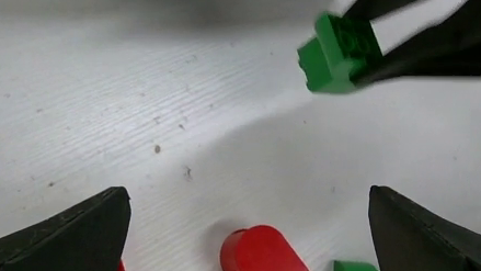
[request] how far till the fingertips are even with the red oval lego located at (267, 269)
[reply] ~0.032 m.
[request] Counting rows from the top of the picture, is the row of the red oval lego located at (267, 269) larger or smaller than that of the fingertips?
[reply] Larger.
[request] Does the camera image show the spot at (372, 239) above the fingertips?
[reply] No.
